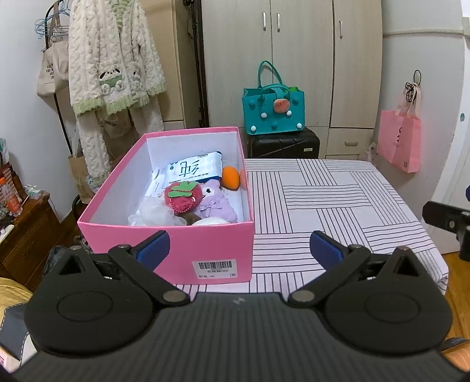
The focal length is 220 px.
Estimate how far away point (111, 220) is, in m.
0.28
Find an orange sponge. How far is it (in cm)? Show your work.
Pixel: (231, 177)
Endpoints: (230, 189), (232, 166)
Size in pixels = √((232 − 230)² + (189 − 166)²) = 23 px
Real size ≈ 4.5 cm
Depth = focal length × real size / size in pixels = 220 × 4.5 / 23 = 43.0 cm
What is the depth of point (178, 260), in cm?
22.9
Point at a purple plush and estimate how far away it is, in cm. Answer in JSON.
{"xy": [214, 204], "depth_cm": 34.7}
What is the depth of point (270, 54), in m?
0.98
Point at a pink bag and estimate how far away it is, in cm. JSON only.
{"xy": [399, 145], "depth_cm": 86.6}
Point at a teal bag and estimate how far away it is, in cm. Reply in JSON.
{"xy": [275, 107], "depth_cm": 93.7}
